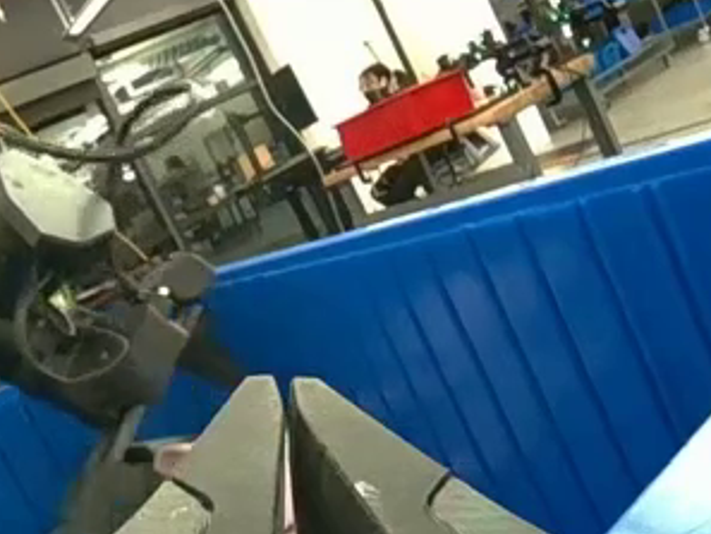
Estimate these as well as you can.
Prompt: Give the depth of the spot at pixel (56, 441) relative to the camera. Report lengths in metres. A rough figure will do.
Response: About 0.57m

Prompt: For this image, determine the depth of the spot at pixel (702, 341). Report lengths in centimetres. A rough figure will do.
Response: About 33cm

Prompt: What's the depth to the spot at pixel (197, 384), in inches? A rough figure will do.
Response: About 24in

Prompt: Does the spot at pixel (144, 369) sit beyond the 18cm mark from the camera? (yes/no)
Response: Yes

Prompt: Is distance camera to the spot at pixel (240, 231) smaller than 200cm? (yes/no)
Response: No

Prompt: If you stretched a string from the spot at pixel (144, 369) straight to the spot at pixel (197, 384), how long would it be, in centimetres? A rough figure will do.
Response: About 19cm

